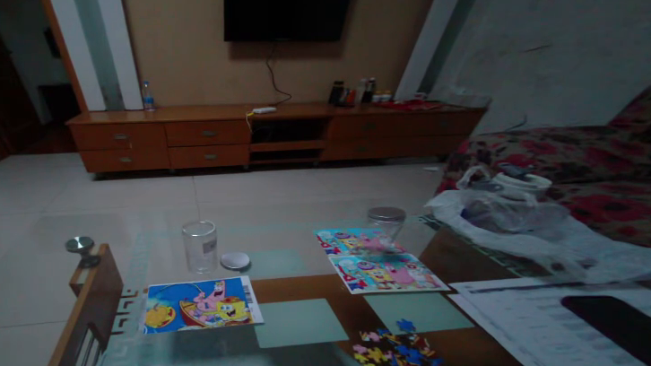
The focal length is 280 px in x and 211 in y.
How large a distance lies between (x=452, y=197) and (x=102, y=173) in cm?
166.6

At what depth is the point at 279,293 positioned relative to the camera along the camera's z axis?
2.695 feet

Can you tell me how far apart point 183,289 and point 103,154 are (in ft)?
4.64

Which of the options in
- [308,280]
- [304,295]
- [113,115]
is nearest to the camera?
[304,295]

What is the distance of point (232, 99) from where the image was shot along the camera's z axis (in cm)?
178.2

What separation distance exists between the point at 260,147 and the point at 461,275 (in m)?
1.28

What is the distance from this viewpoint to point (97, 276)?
43.9 cm

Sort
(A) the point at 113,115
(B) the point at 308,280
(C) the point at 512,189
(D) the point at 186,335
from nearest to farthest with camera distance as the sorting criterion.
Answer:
(D) the point at 186,335, (C) the point at 512,189, (B) the point at 308,280, (A) the point at 113,115

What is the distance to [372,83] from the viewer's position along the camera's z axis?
2199mm

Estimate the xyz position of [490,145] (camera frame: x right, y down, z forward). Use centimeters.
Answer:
(50.3, -15.0, 120.8)

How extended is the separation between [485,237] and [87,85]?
198.1cm

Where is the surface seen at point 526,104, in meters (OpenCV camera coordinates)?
(0.969, -0.517, 2.007)

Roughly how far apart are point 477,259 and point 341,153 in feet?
4.44

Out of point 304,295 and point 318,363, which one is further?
point 304,295

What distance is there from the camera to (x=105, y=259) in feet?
1.60

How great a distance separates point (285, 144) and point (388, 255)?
4.282 feet

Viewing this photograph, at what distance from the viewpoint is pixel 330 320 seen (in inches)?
15.80

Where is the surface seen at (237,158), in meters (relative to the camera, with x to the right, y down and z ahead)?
(-0.512, -0.200, 1.650)

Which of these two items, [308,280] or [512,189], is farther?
[308,280]

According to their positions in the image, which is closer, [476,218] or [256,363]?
[256,363]

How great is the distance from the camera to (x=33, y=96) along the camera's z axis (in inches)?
75.04

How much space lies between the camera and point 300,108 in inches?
71.97

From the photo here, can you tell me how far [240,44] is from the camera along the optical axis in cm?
167.2
